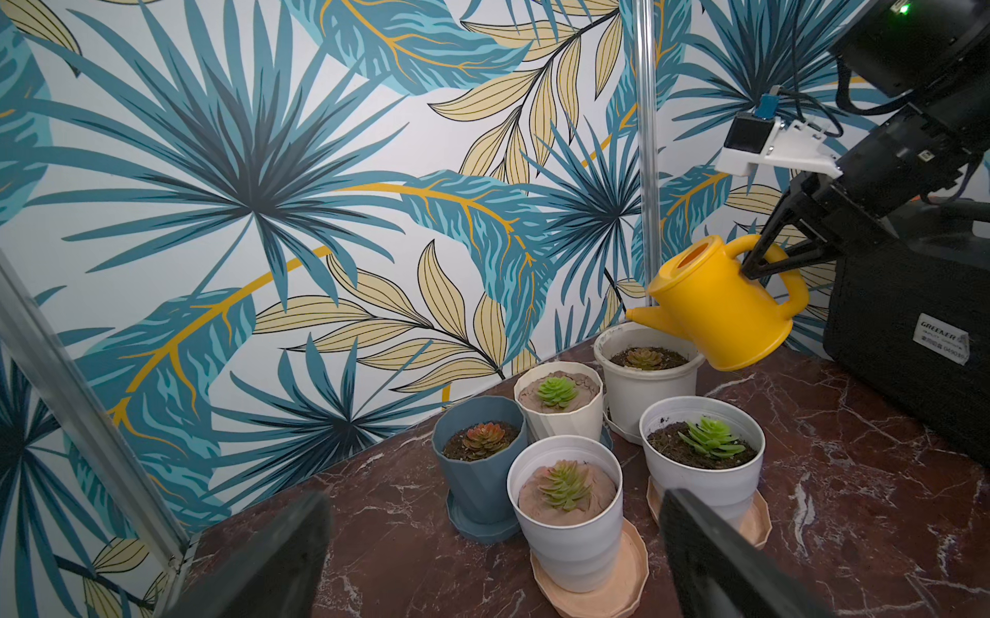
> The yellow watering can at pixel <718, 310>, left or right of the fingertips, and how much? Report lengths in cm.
24.2 cm to the right.
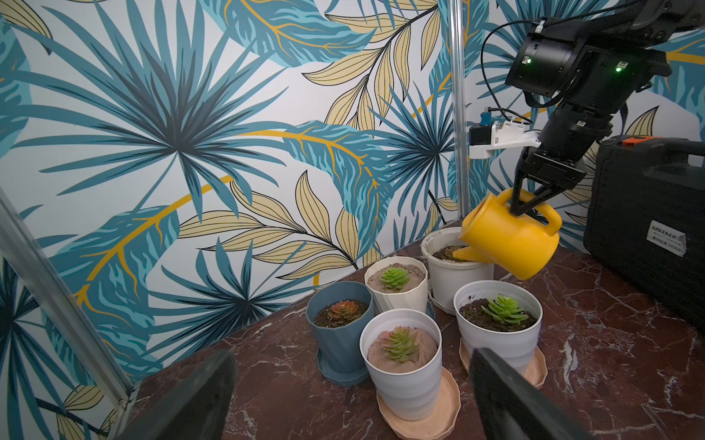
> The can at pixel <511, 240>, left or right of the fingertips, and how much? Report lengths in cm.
25.6 cm to the right.
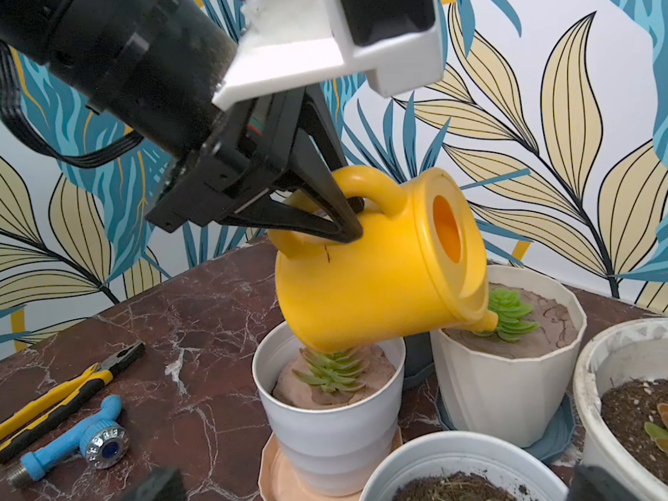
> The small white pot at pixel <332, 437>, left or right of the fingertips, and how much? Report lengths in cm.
3.3 cm to the left.
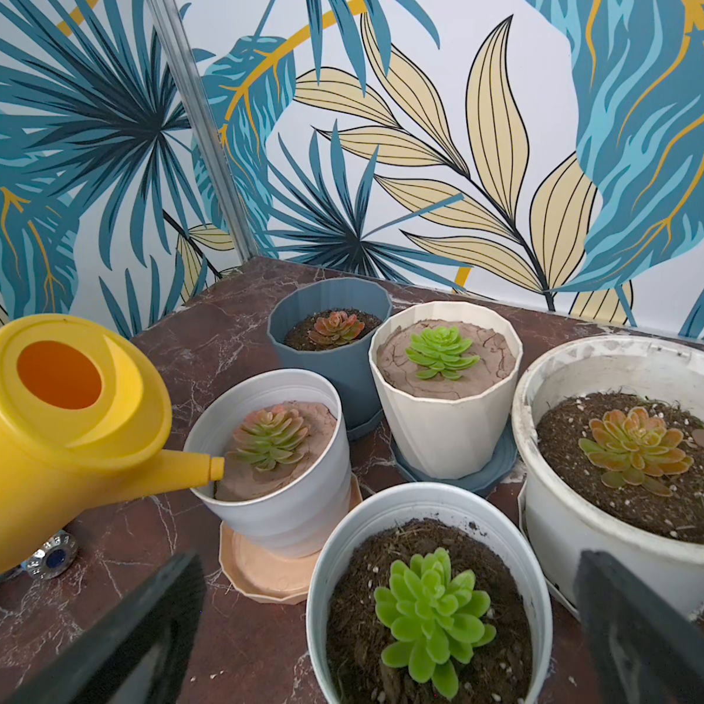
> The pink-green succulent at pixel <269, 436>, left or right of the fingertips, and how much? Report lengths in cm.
9.9 cm to the left.
